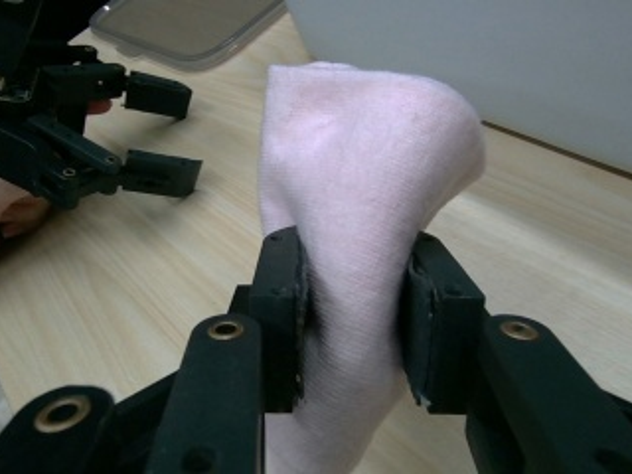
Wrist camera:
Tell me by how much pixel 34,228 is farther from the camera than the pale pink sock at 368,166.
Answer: 0.180 m
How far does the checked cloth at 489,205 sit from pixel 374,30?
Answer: The camera can't see the checked cloth from here.
